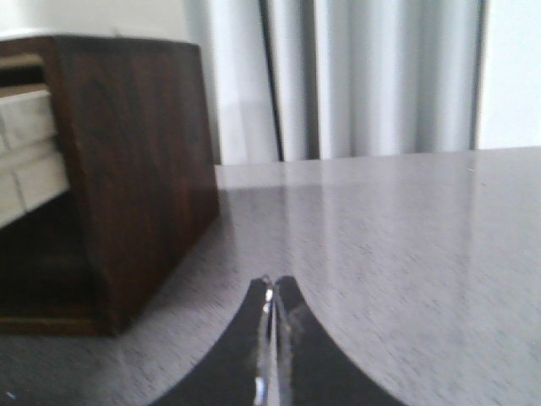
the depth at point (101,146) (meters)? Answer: about 0.275 m
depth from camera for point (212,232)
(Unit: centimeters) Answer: about 47.6 cm
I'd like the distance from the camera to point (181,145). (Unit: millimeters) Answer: about 408 mm
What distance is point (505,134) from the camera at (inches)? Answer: about 27.4 in
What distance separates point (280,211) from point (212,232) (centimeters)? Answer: about 9.4 cm
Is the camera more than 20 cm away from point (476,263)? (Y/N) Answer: Y
